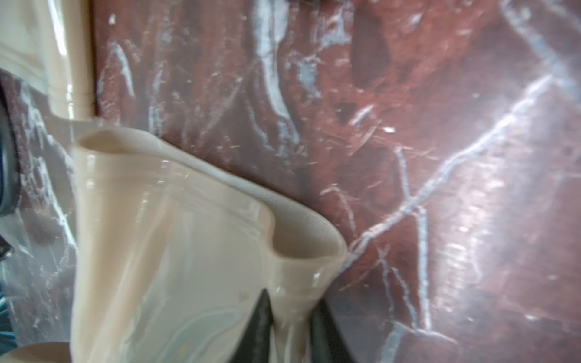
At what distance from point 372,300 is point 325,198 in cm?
5.1

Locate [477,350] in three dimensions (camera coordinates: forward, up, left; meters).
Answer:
(0.084, -0.066, -0.078)

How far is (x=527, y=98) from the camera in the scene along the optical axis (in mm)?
65

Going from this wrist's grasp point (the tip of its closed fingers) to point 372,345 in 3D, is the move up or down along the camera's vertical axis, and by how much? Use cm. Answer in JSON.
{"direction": "down", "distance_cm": 2.7}

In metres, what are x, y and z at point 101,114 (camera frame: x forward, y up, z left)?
(0.157, 0.048, 0.146)

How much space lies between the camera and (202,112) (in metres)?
0.118

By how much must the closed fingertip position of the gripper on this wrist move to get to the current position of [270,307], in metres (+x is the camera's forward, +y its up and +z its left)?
(-0.020, 0.006, 0.007)

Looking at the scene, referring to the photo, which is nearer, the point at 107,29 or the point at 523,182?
the point at 523,182

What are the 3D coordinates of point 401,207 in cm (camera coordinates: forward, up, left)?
(8.5, -1.1, -4.7)

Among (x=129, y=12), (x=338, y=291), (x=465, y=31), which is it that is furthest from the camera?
(x=129, y=12)

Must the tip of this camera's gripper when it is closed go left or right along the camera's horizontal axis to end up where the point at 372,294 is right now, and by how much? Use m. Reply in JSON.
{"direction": "right", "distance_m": 0.040}

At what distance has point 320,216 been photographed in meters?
0.099

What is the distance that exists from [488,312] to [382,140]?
0.248 feet

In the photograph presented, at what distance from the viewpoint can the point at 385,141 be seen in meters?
0.083

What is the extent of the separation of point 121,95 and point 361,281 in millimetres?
190

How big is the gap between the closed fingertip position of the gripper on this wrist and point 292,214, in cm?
3.5

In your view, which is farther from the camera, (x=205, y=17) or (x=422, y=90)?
(x=205, y=17)

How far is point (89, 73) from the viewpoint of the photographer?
0.144 m

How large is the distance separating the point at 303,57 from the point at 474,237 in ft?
0.317

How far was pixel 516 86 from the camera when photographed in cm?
6.5

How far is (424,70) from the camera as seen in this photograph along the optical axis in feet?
0.241

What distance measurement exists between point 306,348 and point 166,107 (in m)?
0.140

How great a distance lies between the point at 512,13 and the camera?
0.205 feet

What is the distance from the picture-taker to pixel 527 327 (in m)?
0.075

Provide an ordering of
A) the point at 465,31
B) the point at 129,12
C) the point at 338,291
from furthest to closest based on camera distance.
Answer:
the point at 129,12 → the point at 338,291 → the point at 465,31

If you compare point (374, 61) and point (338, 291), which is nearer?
point (374, 61)

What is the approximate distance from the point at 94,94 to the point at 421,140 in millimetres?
220
